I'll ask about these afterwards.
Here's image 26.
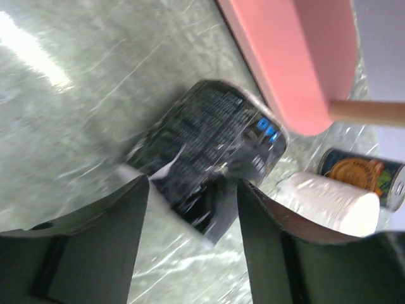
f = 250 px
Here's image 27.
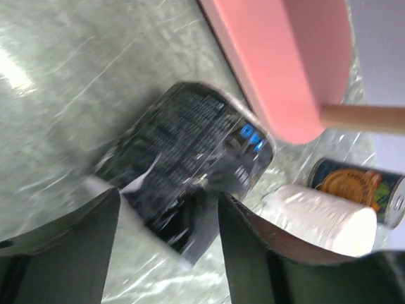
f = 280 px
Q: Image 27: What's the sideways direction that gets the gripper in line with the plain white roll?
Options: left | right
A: right
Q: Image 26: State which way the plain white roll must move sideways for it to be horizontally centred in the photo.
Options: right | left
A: left
